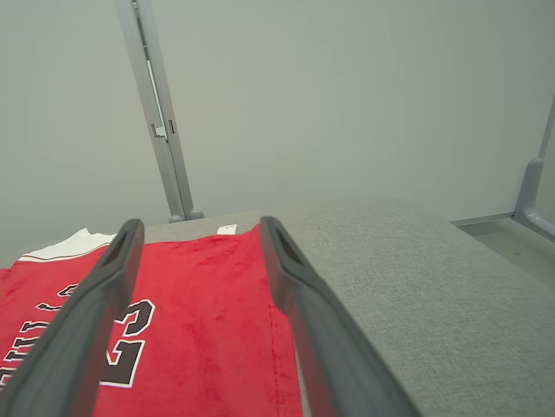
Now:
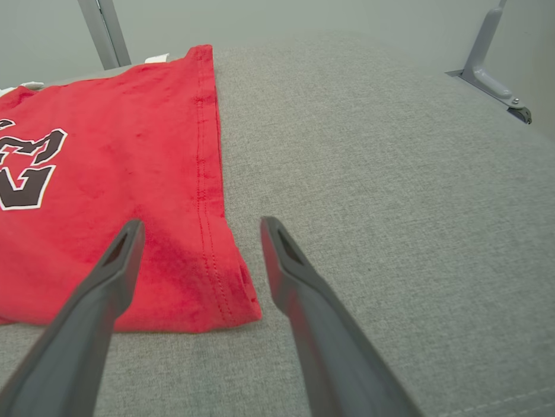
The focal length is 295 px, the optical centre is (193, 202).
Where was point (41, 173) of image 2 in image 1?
[132, 347]
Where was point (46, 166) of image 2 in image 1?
[137, 340]
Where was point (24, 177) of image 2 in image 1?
[118, 350]
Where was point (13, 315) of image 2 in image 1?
out of view
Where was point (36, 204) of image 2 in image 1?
[128, 383]
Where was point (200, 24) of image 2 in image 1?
[253, 175]
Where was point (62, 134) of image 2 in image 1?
[151, 306]
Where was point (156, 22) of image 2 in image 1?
[215, 173]
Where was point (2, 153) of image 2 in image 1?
hidden
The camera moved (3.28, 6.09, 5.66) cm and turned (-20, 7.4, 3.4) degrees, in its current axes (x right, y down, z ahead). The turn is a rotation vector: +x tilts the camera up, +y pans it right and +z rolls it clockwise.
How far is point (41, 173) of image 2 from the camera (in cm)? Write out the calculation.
In image 1: (132, 347)
Lens distortion: small
With the camera's turn undone = (132, 347) rotated by (20, -7.4, -3.4) degrees = (104, 241)
Shift in y = 241 - 173 = 68 px
Pixels from centre = 241 - 202 = 39 px
Depth = (focal length * move down - pixels from centre * move ahead) / shift = (295 * 6.09 - 39 * 5.66) / 68 = (1796.55 - 220.74) / 68 = 1575.81 / 68 = 23.2 cm
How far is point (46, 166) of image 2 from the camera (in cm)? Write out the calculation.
In image 1: (137, 340)
Lens distortion: small
With the camera's turn undone = (137, 340) rotated by (20, -7.4, -3.4) degrees = (108, 234)
Shift in y = 234 - 166 = 68 px
Pixels from centre = 234 - 202 = 32 px
Depth = (focal length * move down - pixels from centre * move ahead) / shift = (295 * 6.09 - 32 * 5.66) / 68 = (1796.55 - 181.12) / 68 = 1615.43 / 68 = 23.8 cm
